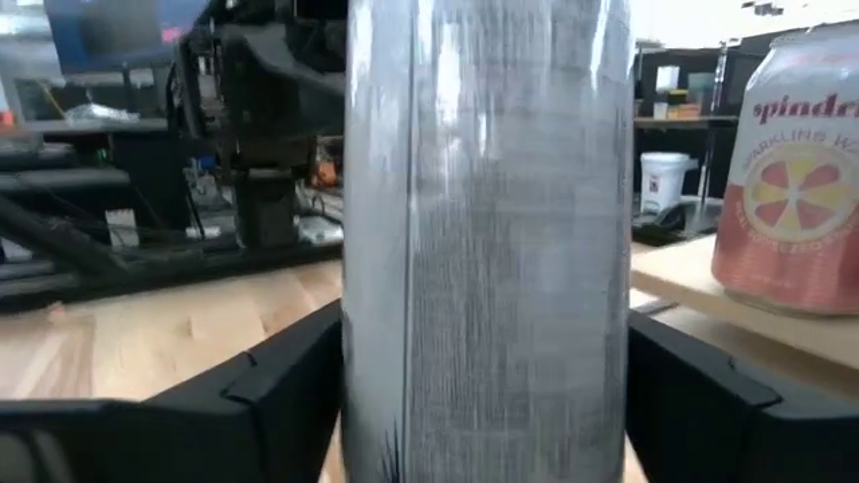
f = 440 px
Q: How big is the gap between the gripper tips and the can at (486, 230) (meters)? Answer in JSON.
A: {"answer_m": 0.047}
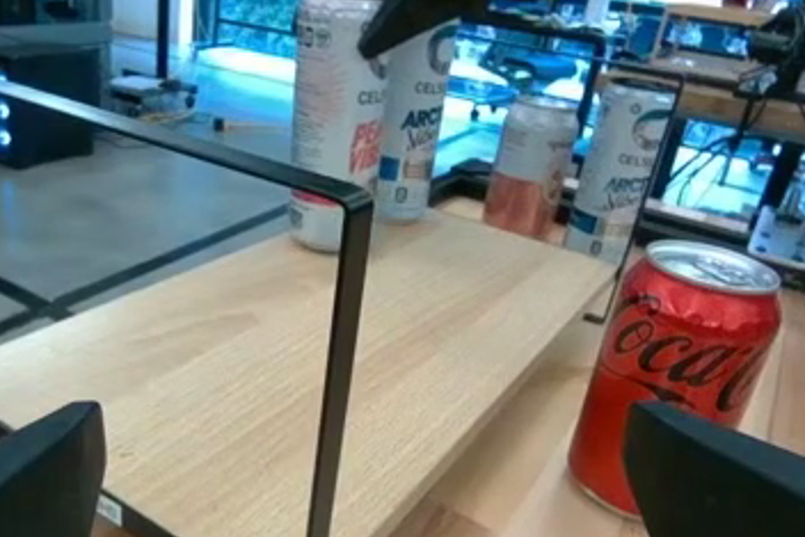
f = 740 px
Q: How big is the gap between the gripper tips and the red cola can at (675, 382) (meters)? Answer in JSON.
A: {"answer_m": 0.262}
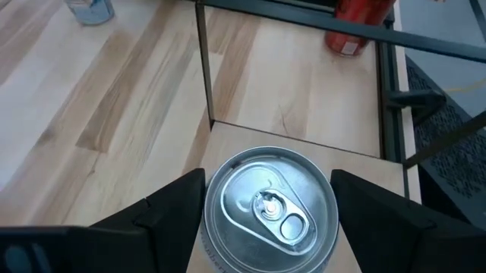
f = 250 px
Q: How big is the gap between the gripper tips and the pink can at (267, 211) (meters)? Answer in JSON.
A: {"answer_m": 0.014}
